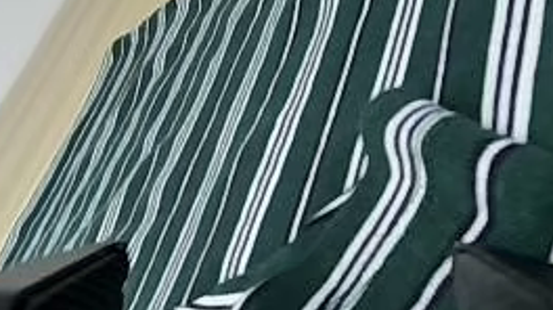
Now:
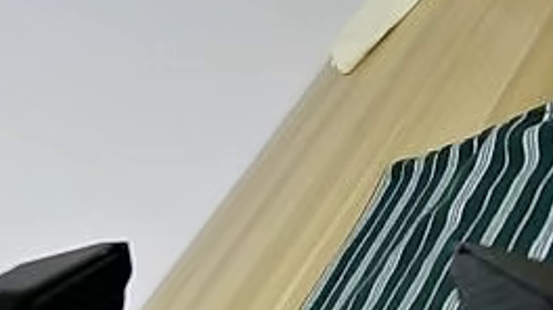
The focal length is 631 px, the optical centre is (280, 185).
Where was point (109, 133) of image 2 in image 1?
out of view
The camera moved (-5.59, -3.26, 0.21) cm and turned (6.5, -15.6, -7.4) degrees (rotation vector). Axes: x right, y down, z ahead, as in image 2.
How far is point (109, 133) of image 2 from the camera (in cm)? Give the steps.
Same point in image 1: out of view, so can't triangulate
Estimated depth ≈ 72.5 cm
